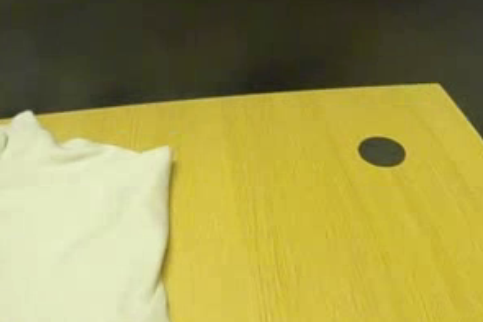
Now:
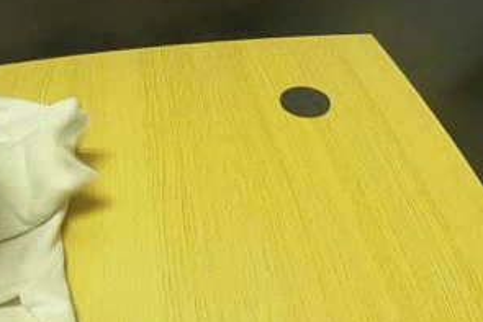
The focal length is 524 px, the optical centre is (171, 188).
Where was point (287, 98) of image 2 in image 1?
[365, 148]
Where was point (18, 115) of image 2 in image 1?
[111, 160]
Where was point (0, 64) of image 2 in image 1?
[90, 109]
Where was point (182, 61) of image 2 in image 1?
[264, 108]
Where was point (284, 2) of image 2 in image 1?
[359, 52]
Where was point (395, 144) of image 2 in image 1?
[466, 190]
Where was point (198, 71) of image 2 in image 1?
[281, 118]
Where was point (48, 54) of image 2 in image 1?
[134, 99]
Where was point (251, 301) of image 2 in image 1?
out of view
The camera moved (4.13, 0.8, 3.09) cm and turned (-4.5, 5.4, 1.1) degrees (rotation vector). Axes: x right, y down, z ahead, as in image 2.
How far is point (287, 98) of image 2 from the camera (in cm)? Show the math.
Same point in image 1: (365, 148)
Lens distortion: too large to triangulate
Depth by eye ~ 56.6 cm
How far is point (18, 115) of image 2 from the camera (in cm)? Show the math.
Same point in image 1: (111, 160)
Lens distortion: too large to triangulate
Depth by eye ~ 54.7 cm
